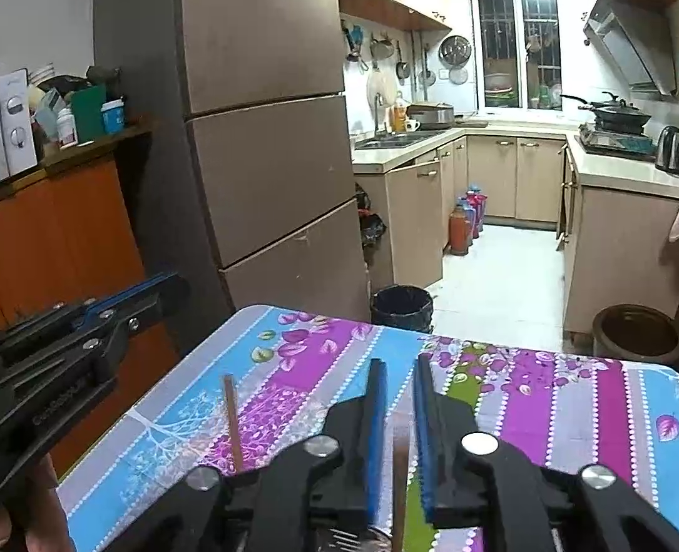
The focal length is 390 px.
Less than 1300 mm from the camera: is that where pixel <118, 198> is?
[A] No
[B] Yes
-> B
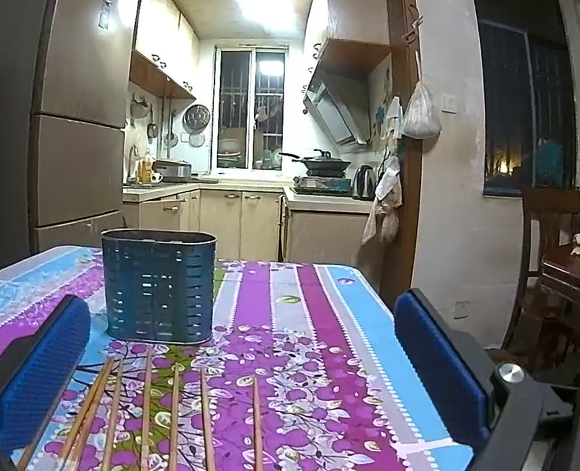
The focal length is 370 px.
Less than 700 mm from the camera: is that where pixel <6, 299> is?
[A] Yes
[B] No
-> A
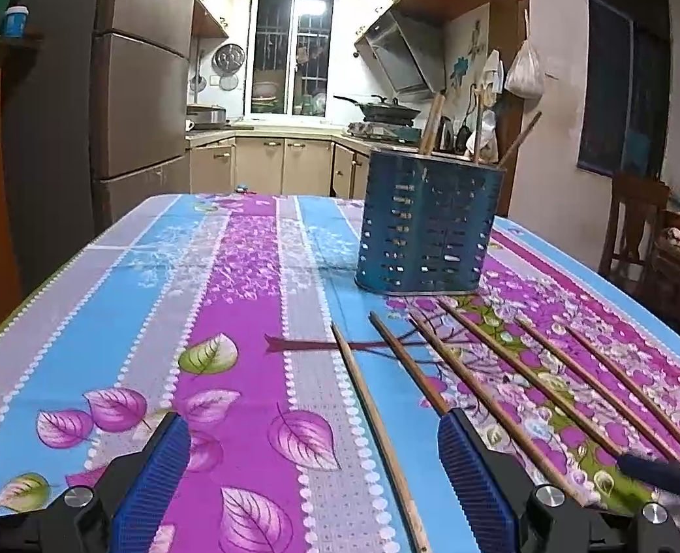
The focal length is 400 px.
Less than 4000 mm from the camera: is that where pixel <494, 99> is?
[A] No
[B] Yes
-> B
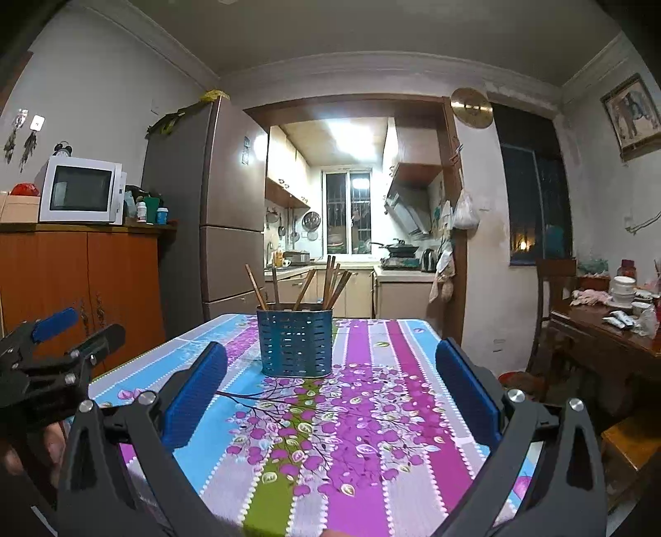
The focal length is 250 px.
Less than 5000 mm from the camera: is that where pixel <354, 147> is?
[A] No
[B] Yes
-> B
